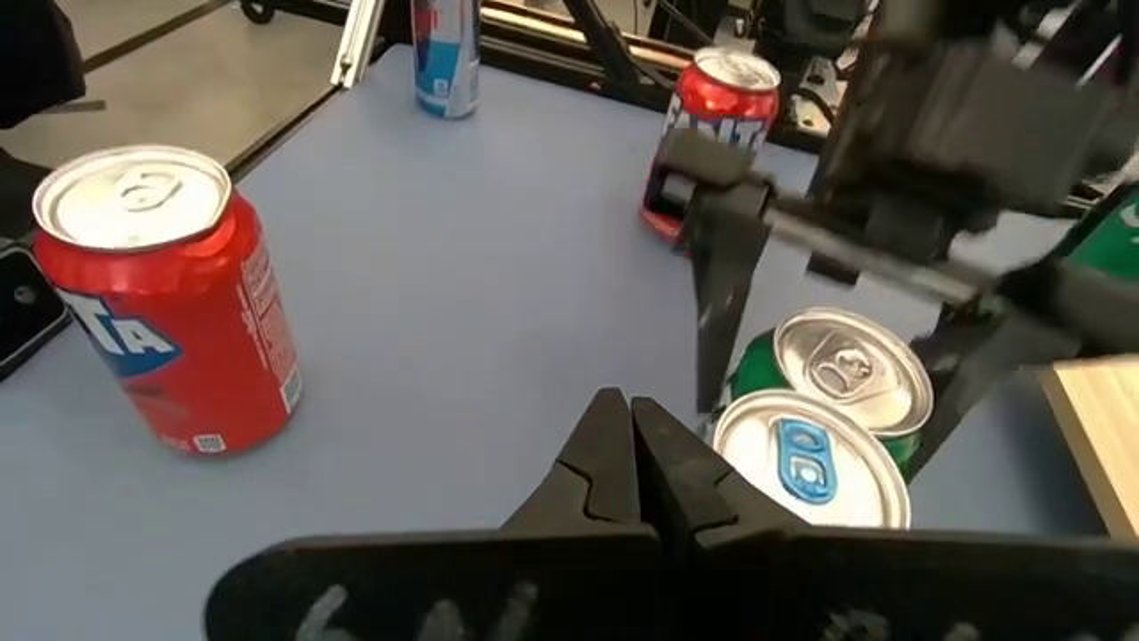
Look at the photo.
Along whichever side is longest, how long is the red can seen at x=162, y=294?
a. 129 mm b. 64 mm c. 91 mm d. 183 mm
a. 129 mm
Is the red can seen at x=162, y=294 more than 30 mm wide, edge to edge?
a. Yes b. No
a. Yes
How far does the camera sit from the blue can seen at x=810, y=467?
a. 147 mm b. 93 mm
a. 147 mm
